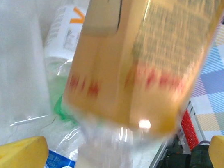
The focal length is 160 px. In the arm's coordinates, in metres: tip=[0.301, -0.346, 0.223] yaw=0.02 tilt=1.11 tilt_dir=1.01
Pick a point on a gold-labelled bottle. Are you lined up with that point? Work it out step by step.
Gold-labelled bottle: at (149, 54)
Where the gripper would land, going straight down: (19, 148)
Offset right in the picture ≈ -0.017 m, ignoring height (the point only appears right of the landing spot because of the viewpoint)
Offset up in the picture ≈ 0.039 m
Picture right, in the arm's axes = (cos(yaw), sin(yaw)) = (cos(0.02), sin(0.02)) = (1.000, 0.020)
Picture up, in the arm's axes = (-sin(yaw), cos(yaw)) = (-0.020, 1.000)
Move = offset right · picture right + offset up · picture up = -0.017 · (1.000, 0.020) + 0.039 · (-0.020, 1.000) = (-0.018, 0.039) m
New position = tip + move = (0.301, -0.346) + (-0.018, 0.039) = (0.283, -0.307) m
Length of the move = √((-0.018)² + 0.039²) = 0.043 m
Lined up (within 0.02 m)? 0.043 ≥ 0.02, so no
